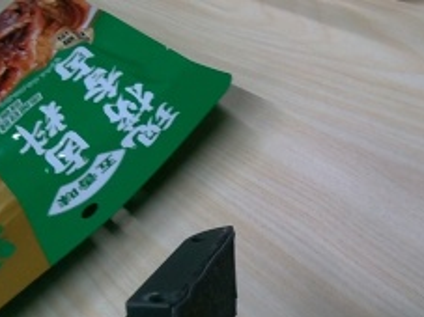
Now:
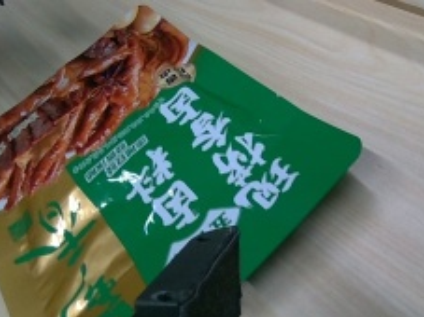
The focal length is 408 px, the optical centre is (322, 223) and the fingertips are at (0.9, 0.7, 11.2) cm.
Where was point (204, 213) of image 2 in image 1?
[93, 158]
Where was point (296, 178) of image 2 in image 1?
[176, 116]
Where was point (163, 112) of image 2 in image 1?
[58, 71]
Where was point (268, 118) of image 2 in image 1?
[157, 69]
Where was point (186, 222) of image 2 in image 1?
[76, 167]
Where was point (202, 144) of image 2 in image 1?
[94, 96]
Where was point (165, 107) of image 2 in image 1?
[60, 66]
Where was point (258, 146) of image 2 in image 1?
[147, 94]
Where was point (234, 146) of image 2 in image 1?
[124, 96]
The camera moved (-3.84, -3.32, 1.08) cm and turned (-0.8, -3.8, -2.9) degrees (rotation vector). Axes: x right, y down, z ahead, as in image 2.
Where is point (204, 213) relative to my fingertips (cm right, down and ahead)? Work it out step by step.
Same point in image 1: (93, 158)
Lens distortion: small
With the camera's turn undone = (93, 158) rotated by (0.8, 3.8, 2.9) degrees = (130, 144)
Parallax in x = 130 - 204 = -74 px
Pixels from centre = 130 - 322 = -192 px
Depth = (focal length * move right - pixels from centre * move ahead) / parallax = (408 * (-3.84) - (-192) * 1.08) / (-74) = (-1566.72 - (-207.36)) / (-74) = -1359.36 / (-74) = 18.4 cm
Right of the camera = (x - centre x) * depth / focal length = (204 - 322) * 18.4 / 408 = -5.3 cm
Down from the camera = (y - centre y) * depth / focal length = (213 - 223) * 18.4 / 408 = -0.5 cm
Offset = (right, down, depth) - fingertips = (-5.3, -0.5, 18.4) - (0.9, 0.7, 11.2) = (-6.2, -1.2, 7.2) cm
Between the fingers? no
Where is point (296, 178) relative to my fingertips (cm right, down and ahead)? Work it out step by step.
Same point in image 1: (176, 116)
Lens distortion: small
With the camera's turn undone = (176, 116) rotated by (0.8, 3.8, 2.9) degrees = (211, 106)
Parallax in x = 211 - 296 = -85 px
Pixels from centre = 211 - 322 = -111 px
Depth = (focal length * move right - pixels from centre * move ahead) / parallax = (408 * (-3.84) - (-111) * 1.08) / (-85) = (-1566.72 - (-119.88)) / (-85) = -1446.84 / (-85) = 17.0 cm
Right of the camera = (x - centre x) * depth / focal length = (296 - 322) * 17.0 / 408 = -1.1 cm
Down from the camera = (y - centre y) * depth / focal length = (178 - 223) * 17.0 / 408 = -1.9 cm
Offset = (right, down, depth) - fingertips = (-1.1, -1.9, 17.0) - (0.9, 0.7, 11.2) = (-2.0, -2.6, 5.8) cm
Between the fingers? no
